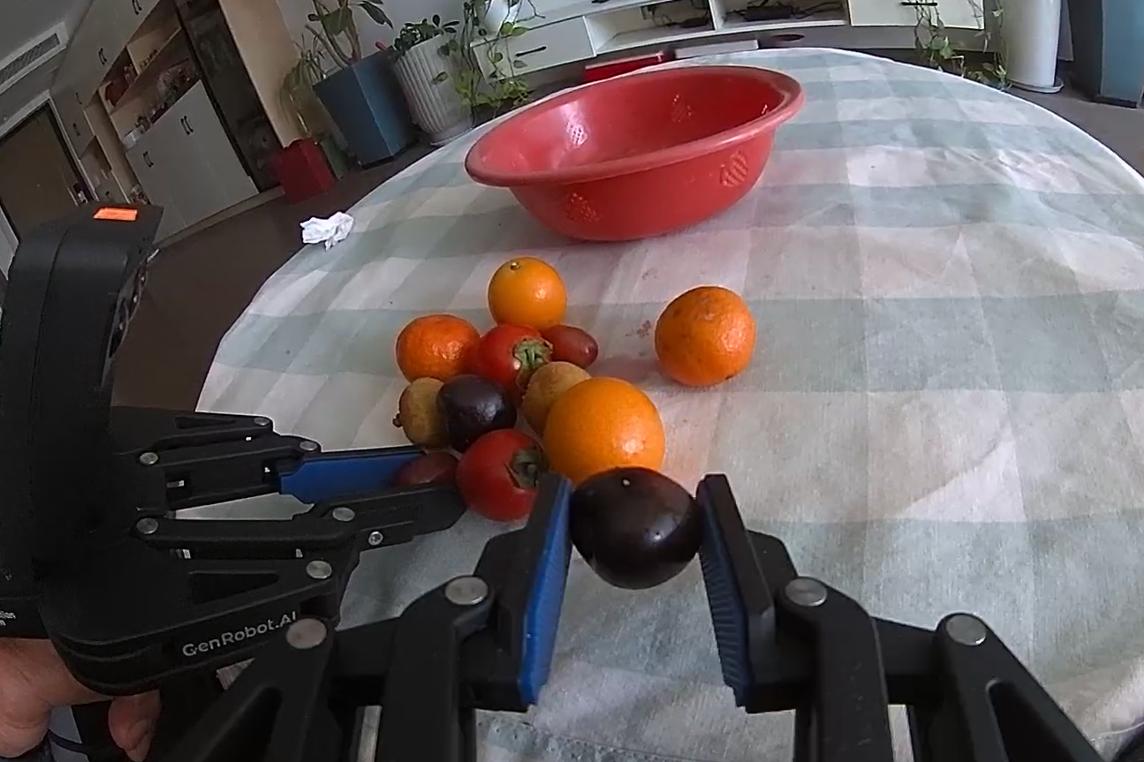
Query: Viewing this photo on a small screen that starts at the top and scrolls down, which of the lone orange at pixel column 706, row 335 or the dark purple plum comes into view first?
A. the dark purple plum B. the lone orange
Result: B
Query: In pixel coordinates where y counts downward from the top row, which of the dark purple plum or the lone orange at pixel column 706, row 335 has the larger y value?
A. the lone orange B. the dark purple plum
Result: B
